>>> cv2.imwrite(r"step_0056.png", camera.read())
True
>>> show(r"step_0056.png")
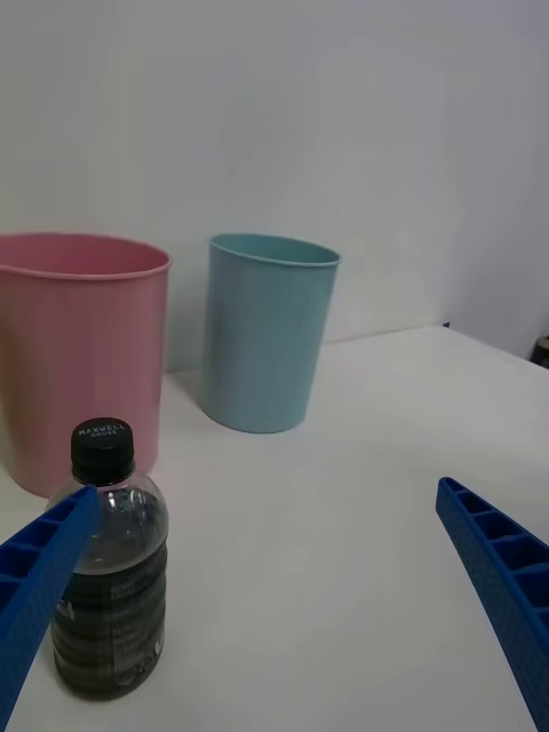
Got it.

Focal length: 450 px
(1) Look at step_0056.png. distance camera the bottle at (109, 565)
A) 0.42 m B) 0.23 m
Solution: B
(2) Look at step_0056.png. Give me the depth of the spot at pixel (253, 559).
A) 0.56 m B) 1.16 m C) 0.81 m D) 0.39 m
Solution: D
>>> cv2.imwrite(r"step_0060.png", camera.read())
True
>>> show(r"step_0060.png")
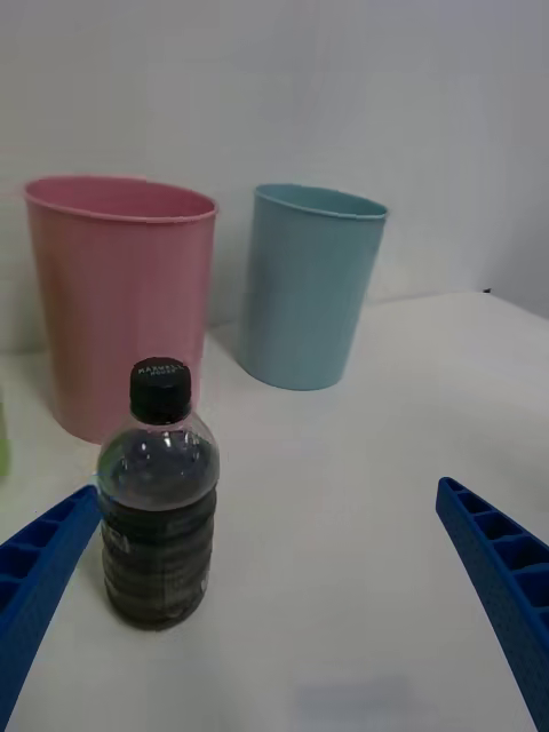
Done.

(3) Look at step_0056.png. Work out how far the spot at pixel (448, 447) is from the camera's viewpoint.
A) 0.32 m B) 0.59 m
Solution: B
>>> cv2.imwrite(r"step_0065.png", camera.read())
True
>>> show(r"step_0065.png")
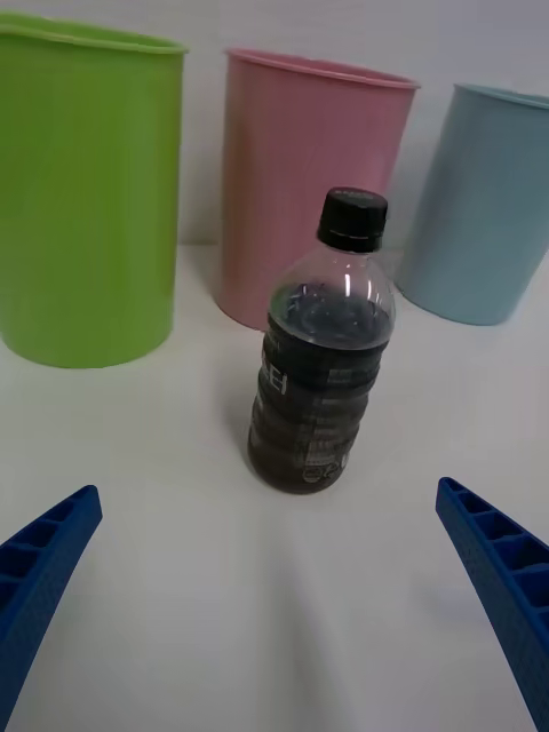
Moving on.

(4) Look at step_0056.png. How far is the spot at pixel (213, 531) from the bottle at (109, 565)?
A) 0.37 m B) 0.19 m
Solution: B
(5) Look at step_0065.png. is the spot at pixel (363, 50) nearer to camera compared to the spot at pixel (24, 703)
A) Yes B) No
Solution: B
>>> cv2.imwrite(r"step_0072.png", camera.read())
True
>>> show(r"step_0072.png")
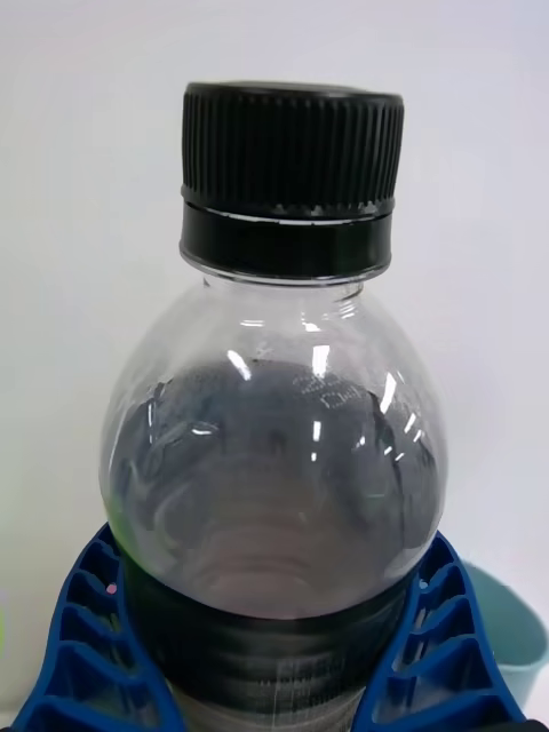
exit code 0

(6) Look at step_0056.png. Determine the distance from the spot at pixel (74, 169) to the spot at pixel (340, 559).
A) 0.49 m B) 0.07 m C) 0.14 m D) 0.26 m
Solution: A
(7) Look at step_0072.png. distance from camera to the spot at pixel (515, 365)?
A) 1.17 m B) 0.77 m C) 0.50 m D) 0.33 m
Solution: C
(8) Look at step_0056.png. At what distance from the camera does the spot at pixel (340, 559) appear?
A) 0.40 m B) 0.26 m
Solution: A
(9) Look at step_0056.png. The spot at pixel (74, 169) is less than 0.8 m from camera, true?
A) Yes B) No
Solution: A
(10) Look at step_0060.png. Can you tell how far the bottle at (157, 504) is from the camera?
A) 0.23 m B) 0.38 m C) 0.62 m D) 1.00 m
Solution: A
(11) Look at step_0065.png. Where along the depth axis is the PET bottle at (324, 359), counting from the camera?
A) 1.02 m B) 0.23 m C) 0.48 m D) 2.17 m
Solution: B
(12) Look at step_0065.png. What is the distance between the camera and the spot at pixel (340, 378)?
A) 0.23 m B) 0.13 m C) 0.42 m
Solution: A
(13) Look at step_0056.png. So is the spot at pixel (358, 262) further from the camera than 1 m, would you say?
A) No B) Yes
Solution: A
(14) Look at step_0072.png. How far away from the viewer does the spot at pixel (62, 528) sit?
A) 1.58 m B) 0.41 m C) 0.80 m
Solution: B
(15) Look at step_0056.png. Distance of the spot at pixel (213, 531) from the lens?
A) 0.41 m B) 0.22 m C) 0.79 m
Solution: A
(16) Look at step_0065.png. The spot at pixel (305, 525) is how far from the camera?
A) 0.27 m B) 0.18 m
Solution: A
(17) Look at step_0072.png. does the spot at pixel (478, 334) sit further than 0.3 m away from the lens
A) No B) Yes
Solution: B
